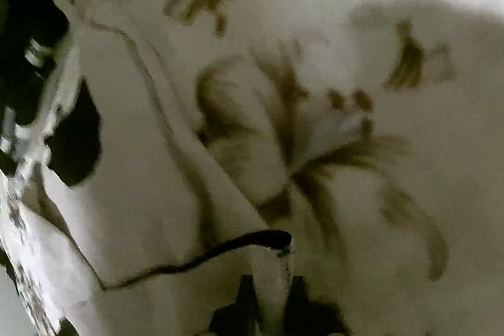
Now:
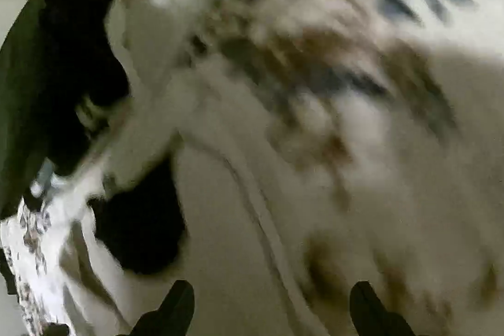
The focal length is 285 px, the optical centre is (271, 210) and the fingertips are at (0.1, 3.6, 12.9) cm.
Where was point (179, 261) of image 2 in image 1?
[99, 148]
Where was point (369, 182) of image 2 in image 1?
[244, 2]
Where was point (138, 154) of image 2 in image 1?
[76, 75]
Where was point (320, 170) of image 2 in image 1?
[203, 13]
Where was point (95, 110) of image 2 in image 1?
[41, 49]
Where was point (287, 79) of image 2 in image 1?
out of view
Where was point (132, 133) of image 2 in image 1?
[72, 60]
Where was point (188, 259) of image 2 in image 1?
[105, 142]
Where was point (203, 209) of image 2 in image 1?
[111, 85]
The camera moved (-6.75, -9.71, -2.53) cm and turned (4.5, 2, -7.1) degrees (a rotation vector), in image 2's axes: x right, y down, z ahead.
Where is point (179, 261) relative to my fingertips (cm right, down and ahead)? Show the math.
Same point in image 1: (99, 148)
Lens distortion: too large to triangulate
Estimated depth ≈ 23.0 cm
Right of the camera ≈ -7.8 cm
Down from the camera ≈ 4.3 cm
From the fingertips = (right, down, depth) − fingertips = (-7.8, 4.3, 23.0) − (0.1, 3.6, 12.9) = (-7.9, 0.7, 10.1) cm
Would the fingertips close on that exact spot? no
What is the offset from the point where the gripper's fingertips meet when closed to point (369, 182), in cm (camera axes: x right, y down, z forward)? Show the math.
Same point in image 1: (244, 2)
Lens distortion: too large to triangulate
Estimated depth ≈ 17.1 cm
Right of the camera ≈ 6.2 cm
Down from the camera ≈ -1.8 cm
From the fingertips = (right, down, depth) − fingertips = (6.2, -1.8, 17.1) − (0.1, 3.6, 12.9) = (6.1, -5.4, 4.2) cm
Would the fingertips close on that exact spot? no
